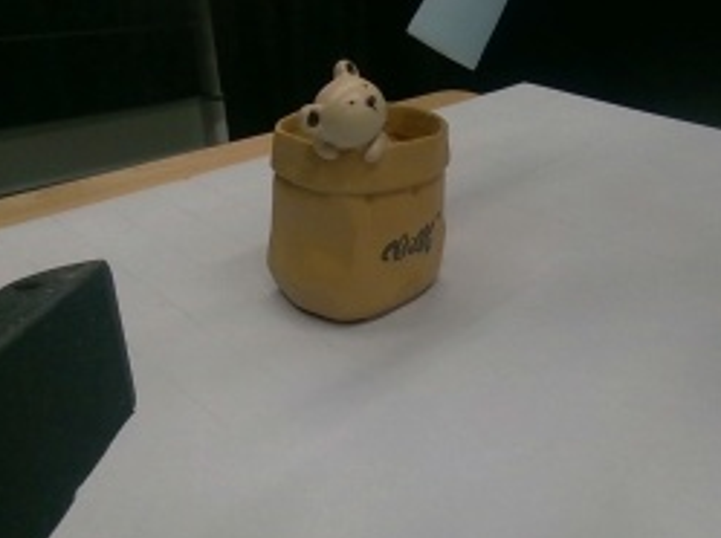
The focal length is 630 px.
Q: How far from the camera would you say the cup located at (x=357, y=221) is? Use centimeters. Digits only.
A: 25.3
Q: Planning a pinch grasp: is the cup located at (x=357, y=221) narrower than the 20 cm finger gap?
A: Yes
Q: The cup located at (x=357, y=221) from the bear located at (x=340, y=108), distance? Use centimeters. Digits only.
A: 4.6
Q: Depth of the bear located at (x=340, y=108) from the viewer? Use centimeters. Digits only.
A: 22.4
